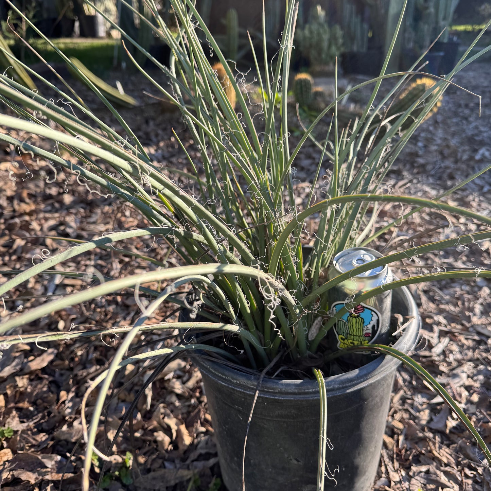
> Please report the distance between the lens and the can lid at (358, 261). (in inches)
Approx. 26.7 inches
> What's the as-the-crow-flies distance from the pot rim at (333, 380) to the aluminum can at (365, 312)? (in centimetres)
Approx. 8.3 centimetres
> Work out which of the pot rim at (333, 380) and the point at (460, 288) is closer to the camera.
The pot rim at (333, 380)
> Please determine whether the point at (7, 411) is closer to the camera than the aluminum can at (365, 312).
No
